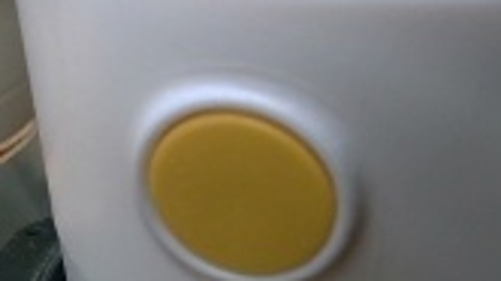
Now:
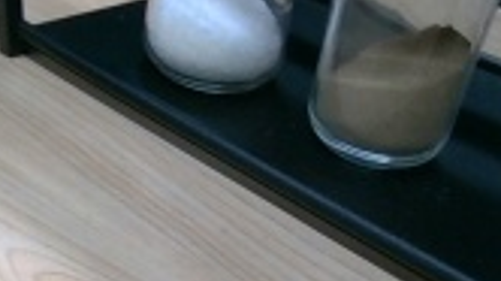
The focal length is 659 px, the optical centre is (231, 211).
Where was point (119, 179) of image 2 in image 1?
out of view
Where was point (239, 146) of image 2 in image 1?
out of view
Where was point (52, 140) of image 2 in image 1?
out of view
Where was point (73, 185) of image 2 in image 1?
out of view
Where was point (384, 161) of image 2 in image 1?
out of view
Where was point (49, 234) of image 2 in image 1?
out of view
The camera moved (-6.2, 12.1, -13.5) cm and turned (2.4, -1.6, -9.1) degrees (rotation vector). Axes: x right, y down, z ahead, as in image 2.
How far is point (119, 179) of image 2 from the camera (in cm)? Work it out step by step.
Same point in image 1: out of view, so can't triangulate
Depth ≈ 25.3 cm
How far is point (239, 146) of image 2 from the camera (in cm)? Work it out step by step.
Same point in image 1: out of view, so can't triangulate
Depth ≈ 26.6 cm
